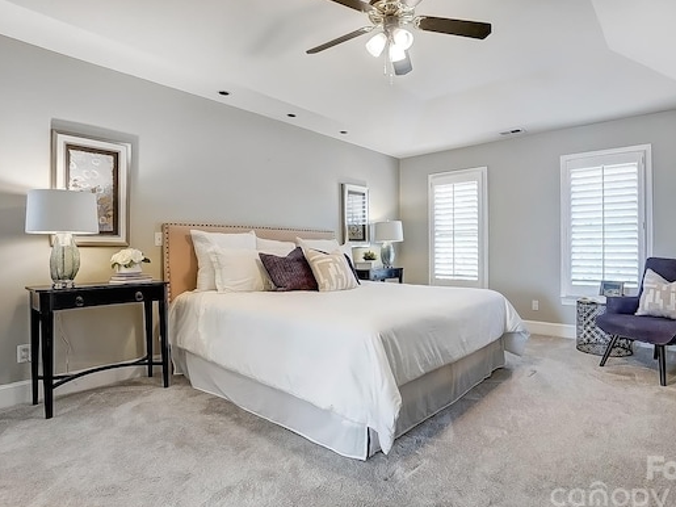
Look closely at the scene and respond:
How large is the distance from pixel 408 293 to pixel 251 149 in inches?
93.0

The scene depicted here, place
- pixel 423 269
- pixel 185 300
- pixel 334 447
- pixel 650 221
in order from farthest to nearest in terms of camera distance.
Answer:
1. pixel 423 269
2. pixel 650 221
3. pixel 185 300
4. pixel 334 447

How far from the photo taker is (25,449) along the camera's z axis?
225 centimetres

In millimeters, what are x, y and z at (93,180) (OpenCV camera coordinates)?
(-1910, -573, 3276)

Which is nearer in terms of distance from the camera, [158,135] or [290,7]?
[290,7]

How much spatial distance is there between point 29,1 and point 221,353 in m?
2.46

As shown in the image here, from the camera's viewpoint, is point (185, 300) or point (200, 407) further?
point (185, 300)

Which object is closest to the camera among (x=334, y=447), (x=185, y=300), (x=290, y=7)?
(x=334, y=447)

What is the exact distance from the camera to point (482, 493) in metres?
1.72

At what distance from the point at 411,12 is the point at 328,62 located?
1.35 meters

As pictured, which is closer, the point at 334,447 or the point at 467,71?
the point at 334,447

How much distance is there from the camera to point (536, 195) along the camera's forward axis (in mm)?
4805

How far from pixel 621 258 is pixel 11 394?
555 cm

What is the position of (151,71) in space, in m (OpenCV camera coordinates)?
(-1.53, -1.50, 3.42)

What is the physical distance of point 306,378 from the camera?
2.16m

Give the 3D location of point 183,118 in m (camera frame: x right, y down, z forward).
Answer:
(-1.42, -1.25, 3.81)

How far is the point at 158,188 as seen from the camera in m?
3.65

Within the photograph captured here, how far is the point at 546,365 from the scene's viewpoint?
11.5 ft

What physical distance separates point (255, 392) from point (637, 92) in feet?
14.0

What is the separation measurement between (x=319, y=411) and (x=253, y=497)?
1.80 ft

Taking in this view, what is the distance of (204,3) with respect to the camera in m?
2.71

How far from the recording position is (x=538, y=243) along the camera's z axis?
15.7 ft

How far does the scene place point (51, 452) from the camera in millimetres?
2218
